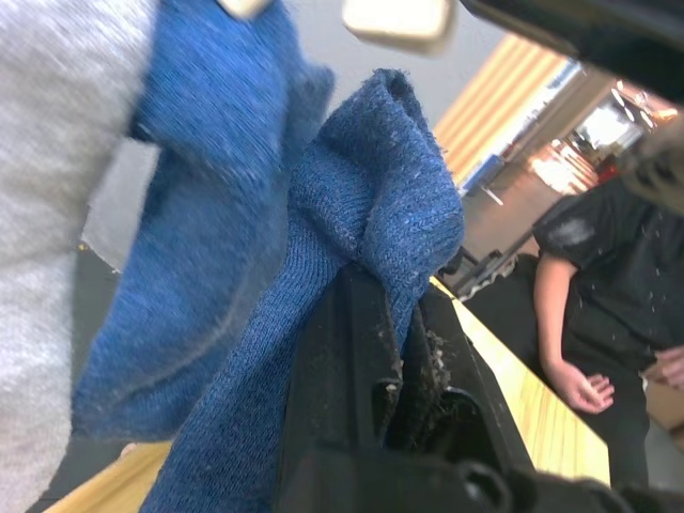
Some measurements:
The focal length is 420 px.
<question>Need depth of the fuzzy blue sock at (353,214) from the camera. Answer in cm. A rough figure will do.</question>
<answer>9 cm</answer>
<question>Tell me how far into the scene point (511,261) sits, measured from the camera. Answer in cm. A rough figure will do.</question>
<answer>94 cm</answer>
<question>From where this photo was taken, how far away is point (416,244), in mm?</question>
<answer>79 mm</answer>
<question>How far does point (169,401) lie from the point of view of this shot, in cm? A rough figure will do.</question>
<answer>10 cm</answer>
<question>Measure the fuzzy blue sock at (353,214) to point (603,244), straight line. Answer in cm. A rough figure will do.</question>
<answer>93 cm</answer>
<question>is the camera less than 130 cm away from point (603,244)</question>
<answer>Yes</answer>
